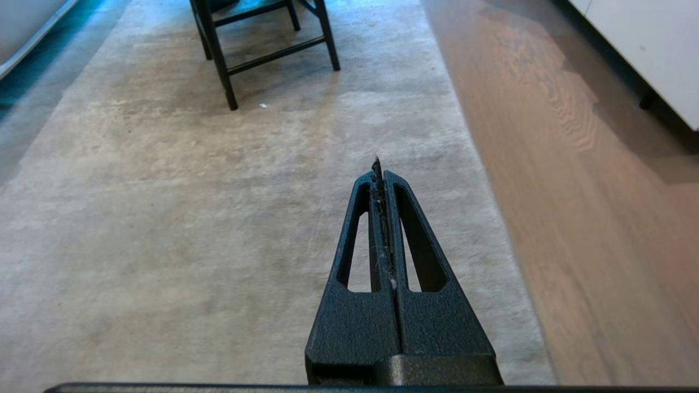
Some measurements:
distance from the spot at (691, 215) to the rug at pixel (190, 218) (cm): 122.6
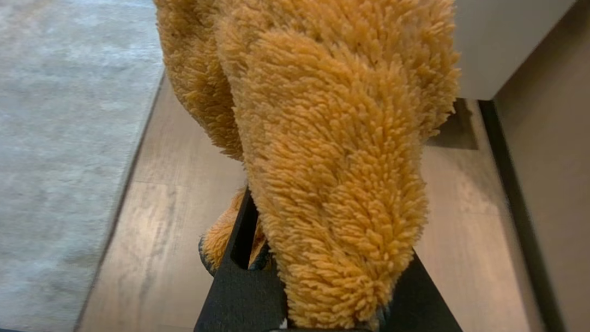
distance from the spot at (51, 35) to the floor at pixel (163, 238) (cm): 73.5
